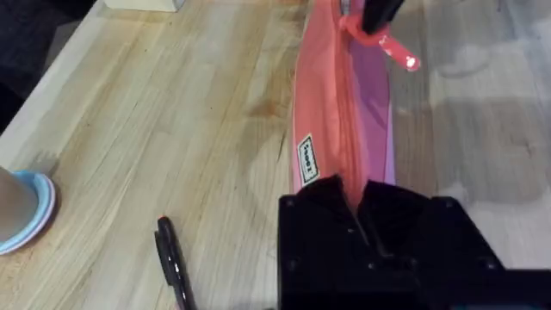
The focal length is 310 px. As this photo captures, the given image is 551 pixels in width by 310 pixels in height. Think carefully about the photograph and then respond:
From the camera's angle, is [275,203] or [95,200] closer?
[275,203]

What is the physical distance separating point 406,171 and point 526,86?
15.2 cm

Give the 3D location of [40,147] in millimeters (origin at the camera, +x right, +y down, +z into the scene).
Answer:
(-247, -11, 332)

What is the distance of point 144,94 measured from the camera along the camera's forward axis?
354mm

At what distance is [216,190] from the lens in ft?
0.924

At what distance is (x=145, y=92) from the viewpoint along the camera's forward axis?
35.5 cm

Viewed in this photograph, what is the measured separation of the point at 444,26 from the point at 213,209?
1.049 ft

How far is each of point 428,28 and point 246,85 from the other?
8.42 inches

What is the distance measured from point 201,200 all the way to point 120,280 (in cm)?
8.9

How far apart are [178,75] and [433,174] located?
0.285 m

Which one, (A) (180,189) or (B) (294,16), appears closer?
(A) (180,189)

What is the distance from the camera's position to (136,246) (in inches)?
10.39

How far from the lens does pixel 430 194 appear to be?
256 mm

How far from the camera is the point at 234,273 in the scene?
9.59 inches

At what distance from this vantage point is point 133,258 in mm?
259

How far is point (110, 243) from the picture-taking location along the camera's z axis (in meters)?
0.269

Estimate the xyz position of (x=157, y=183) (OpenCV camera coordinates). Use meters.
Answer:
(-0.108, 0.024, 0.293)

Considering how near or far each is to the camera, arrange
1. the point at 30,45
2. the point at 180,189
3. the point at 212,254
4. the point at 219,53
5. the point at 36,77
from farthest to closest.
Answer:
1. the point at 30,45
2. the point at 36,77
3. the point at 219,53
4. the point at 180,189
5. the point at 212,254

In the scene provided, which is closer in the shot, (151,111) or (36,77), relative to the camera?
(151,111)

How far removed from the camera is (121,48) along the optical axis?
1.310 feet

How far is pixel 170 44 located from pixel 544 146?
403mm

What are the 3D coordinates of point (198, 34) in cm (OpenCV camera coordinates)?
(-9.4, -15.5, 39.5)

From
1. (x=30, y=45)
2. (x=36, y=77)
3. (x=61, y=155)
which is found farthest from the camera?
(x=30, y=45)
